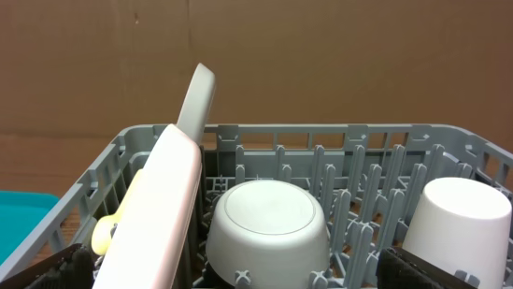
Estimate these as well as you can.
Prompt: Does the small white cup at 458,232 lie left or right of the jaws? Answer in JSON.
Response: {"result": "right"}

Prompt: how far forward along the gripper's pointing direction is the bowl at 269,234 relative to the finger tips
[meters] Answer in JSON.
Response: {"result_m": 0.12}

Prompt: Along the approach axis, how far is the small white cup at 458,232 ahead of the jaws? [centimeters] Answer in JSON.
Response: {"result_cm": 11}

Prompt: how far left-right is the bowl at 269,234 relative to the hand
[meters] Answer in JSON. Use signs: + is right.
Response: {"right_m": 0.03}

